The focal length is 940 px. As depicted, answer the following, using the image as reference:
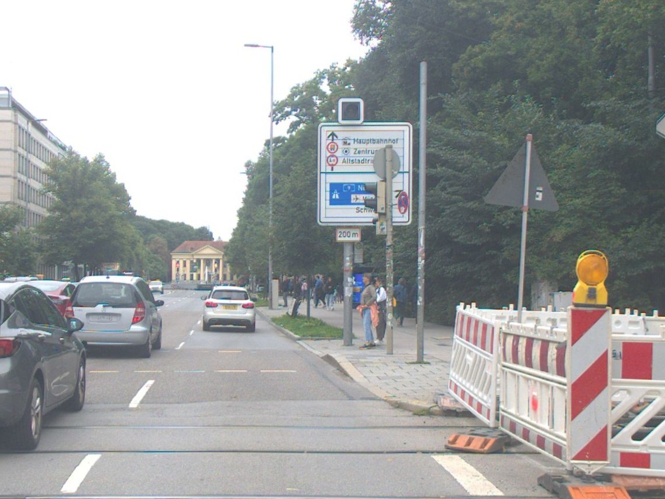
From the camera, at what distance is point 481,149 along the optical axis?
1208 inches

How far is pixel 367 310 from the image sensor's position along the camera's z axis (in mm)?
22872

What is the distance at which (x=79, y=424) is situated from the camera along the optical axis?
9.61 m

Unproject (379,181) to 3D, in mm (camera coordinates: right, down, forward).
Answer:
(1166, -1596, 23563)

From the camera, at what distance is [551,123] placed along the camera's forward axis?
28547 mm

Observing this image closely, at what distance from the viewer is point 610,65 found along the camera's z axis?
123ft

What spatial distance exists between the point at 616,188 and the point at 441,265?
720 centimetres

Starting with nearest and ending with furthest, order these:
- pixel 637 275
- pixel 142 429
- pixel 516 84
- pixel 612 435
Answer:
pixel 612 435
pixel 142 429
pixel 637 275
pixel 516 84

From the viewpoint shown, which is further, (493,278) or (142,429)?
(493,278)

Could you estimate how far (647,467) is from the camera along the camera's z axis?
22.3 ft

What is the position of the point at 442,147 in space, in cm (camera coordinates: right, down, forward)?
(354, -317, 3117)

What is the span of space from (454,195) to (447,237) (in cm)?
478

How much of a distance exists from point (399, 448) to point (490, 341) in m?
1.47

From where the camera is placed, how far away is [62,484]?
6843 mm

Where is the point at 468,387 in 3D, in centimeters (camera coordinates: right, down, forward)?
(145, 141, 1027)

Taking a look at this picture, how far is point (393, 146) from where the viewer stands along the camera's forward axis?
23642mm

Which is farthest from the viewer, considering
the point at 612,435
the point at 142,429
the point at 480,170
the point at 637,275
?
the point at 480,170

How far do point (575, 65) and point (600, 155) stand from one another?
226 inches

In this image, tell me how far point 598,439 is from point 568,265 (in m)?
20.0

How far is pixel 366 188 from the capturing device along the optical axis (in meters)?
23.6

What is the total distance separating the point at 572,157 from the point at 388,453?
20.9 metres

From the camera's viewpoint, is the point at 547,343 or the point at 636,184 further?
the point at 636,184
